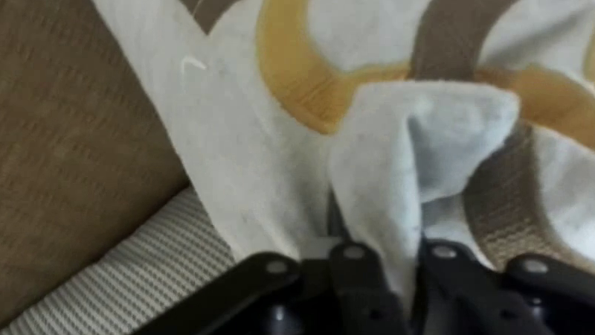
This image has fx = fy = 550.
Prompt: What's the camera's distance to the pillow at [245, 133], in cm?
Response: approximately 18.6 centimetres

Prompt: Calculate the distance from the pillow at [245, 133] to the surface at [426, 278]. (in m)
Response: approximately 0.087 metres

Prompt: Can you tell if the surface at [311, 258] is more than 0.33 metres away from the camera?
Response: nope

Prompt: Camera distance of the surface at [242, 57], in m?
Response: approximately 0.189 metres

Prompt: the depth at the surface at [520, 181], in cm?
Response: approximately 14.5 centimetres

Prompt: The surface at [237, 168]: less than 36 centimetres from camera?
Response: yep

